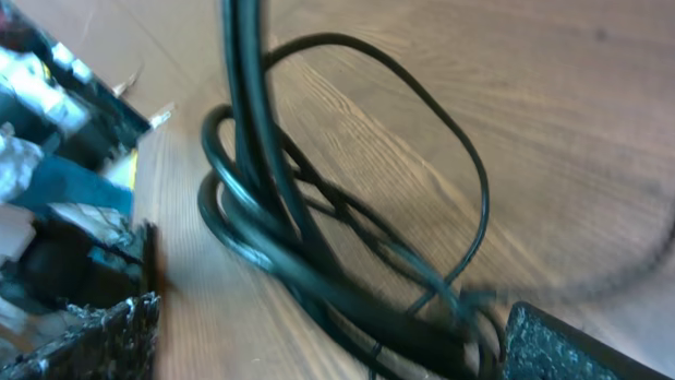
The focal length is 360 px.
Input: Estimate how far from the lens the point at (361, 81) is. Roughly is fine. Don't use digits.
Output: Fifty-one centimetres
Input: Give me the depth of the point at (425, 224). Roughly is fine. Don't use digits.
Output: Thirty-two centimetres
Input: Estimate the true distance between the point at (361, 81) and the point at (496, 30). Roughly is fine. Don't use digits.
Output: Eighteen centimetres
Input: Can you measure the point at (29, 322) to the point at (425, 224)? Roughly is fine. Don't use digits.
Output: Forty-two centimetres
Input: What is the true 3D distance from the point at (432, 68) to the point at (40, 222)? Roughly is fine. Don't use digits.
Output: Forty-seven centimetres
